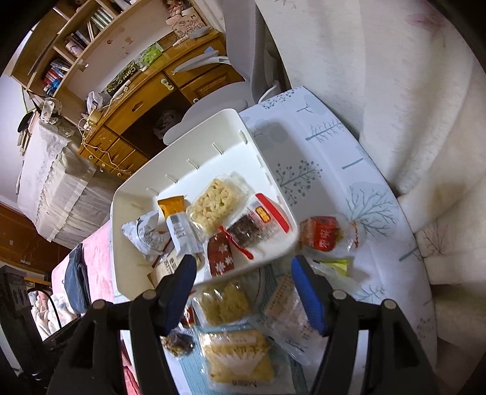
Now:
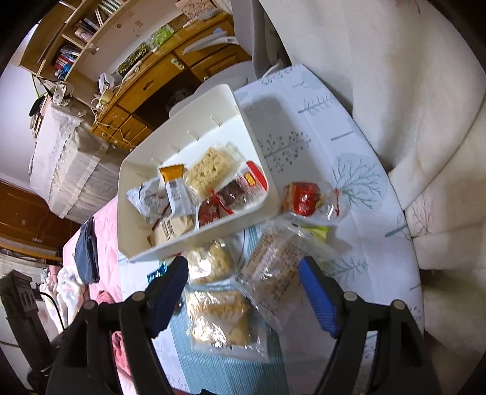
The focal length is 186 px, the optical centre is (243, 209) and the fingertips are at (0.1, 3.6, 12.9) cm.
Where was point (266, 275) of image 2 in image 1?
[293, 316]
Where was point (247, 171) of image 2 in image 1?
[258, 205]
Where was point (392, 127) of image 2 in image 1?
[404, 155]
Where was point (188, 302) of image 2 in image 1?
[202, 343]
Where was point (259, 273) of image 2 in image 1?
[285, 314]
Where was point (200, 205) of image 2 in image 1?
[207, 242]
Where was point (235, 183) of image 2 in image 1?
[247, 219]
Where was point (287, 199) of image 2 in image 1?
[305, 234]
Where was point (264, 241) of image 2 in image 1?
[288, 282]
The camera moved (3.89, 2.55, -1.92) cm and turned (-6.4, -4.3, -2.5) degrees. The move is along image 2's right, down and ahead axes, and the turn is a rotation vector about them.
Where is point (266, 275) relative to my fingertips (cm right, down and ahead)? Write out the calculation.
Match in image 1: (293, 316)
Lens distortion: too large to triangulate
Depth by eye ≈ 20.9 cm
Right of the camera ≈ 2.7 cm
Down from the camera ≈ 7.9 cm
Offset = (right, down, depth) - fingertips = (2.7, 7.9, 20.9) - (0.1, 3.6, 12.9) = (2.6, 4.3, 8.0) cm
Would the fingertips close on that exact spot? no
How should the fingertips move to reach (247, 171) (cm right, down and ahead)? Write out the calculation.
Match in image 1: (258, 205)
Lens distortion: small
With the camera's turn undone = (258, 205) rotated by (6.4, 4.3, 2.5) degrees = (273, 185)
Disparity in x = 273 - 247 = 26 px
Pixels from centre = 273 - 243 = 30 px
Depth = (focal length · move right - pixels from centre · move ahead) / disparity = (186 · 3.89 - 30 · (-1.92)) / 26 = (723.54 - (-57.6)) / 26 = 781.14 / 26 = 30.0 cm
Right of the camera = (x - centre x) · depth / focal length = (247 - 243) · 30.0 / 186 = 0.6 cm
Down from the camera = (y - centre y) · depth / focal length = (171 - 209) · 30.0 / 186 = -6.1 cm
Offset = (right, down, depth) - fingertips = (0.6, -6.1, 30.0) - (0.1, 3.6, 12.9) = (0.5, -9.7, 17.1) cm
Would the fingertips close on that exact spot? no
